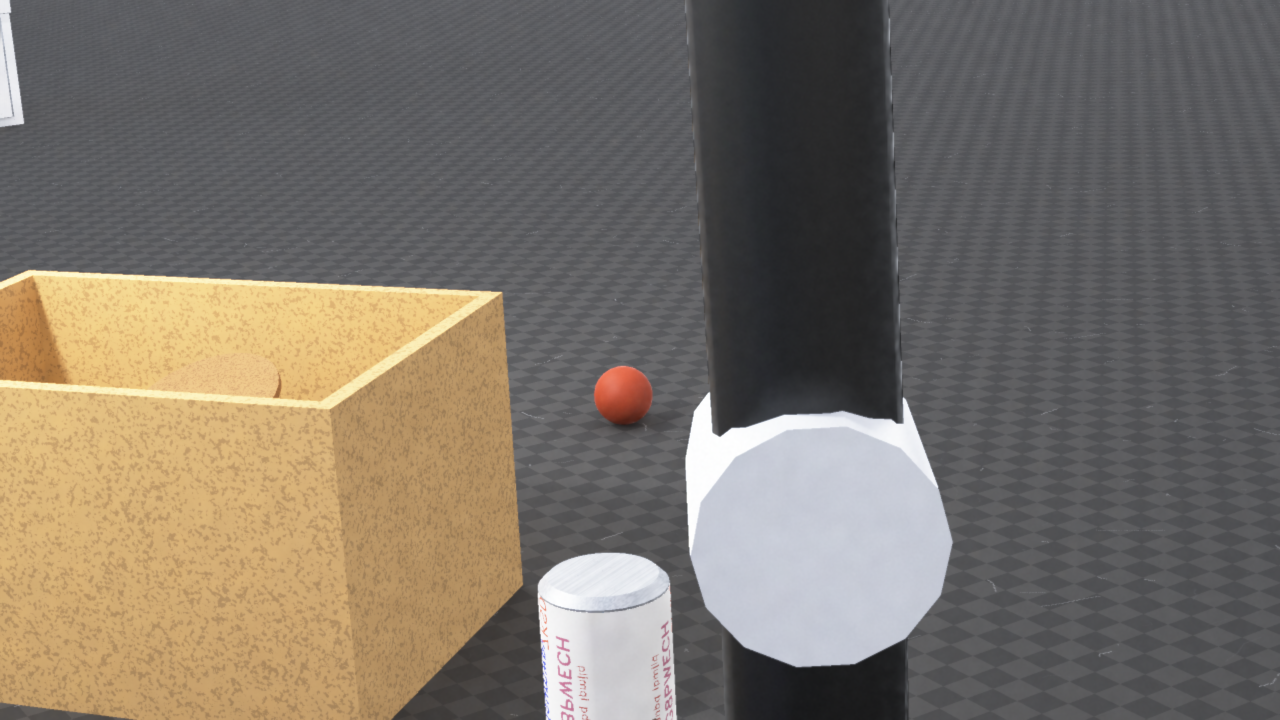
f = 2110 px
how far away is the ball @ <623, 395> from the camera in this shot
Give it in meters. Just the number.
1.42
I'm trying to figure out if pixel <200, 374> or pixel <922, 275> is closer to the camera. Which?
pixel <200, 374>
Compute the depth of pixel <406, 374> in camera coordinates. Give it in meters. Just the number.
1.03
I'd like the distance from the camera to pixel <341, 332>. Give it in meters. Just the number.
1.16
